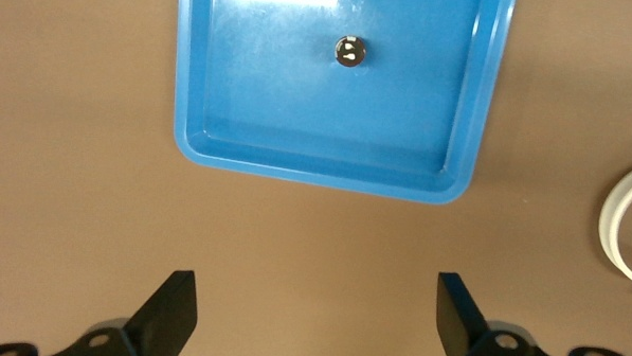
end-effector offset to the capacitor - 2.0 centimetres right, 13.0 centimetres up, 25.0 centimetres forward
